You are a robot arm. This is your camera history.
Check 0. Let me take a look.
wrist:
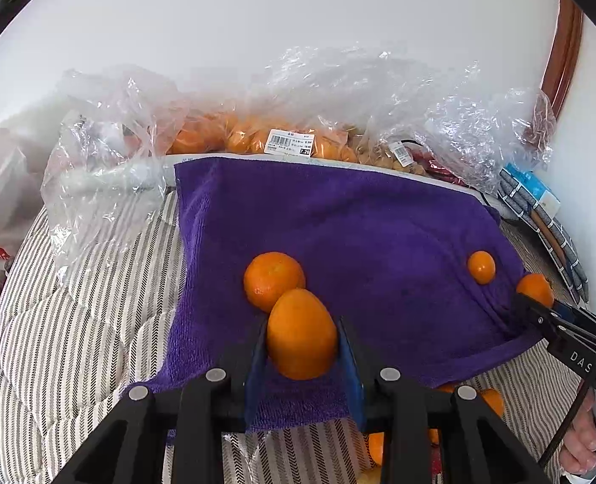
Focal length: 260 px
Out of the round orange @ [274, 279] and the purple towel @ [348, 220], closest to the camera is the round orange.
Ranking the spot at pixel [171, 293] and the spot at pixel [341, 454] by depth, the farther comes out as the spot at pixel [171, 293].
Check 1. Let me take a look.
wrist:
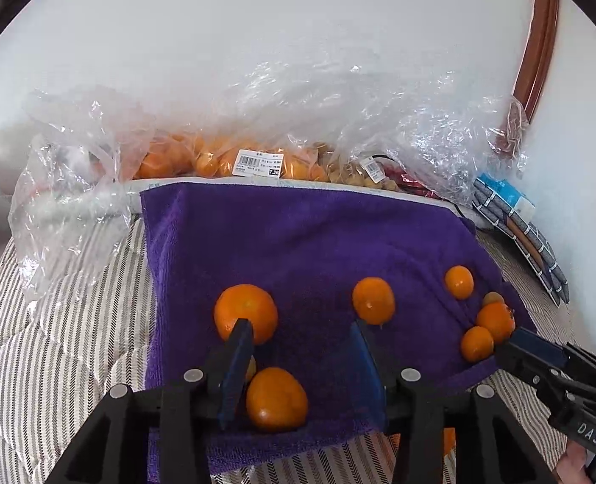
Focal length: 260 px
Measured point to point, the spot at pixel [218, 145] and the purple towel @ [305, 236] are seventeen centimetres apart.
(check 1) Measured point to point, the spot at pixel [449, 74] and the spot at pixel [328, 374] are forty-seven centimetres apart.
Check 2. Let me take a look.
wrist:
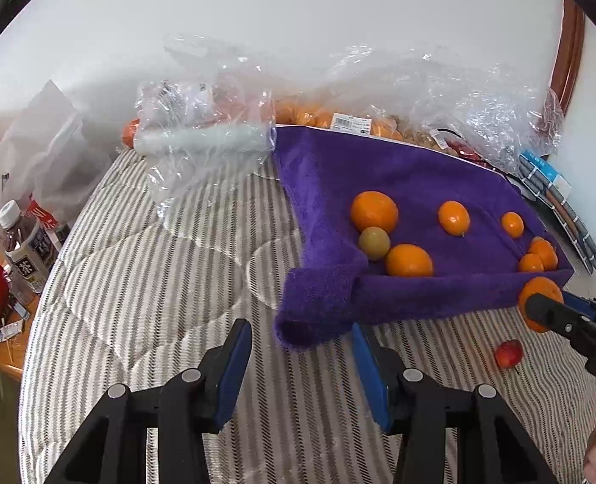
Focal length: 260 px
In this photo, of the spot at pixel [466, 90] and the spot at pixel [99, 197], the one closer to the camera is the spot at pixel [99, 197].
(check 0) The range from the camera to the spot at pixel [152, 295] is seventeen centimetres.
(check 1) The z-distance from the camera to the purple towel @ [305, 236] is twenty-four centimetres.
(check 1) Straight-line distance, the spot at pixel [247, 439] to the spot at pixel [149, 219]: eighteen centimetres.
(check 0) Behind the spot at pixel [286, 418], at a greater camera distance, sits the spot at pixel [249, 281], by five centimetres.
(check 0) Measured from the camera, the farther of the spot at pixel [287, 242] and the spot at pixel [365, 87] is the spot at pixel [365, 87].
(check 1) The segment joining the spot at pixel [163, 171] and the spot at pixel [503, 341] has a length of thirty-nine centimetres.
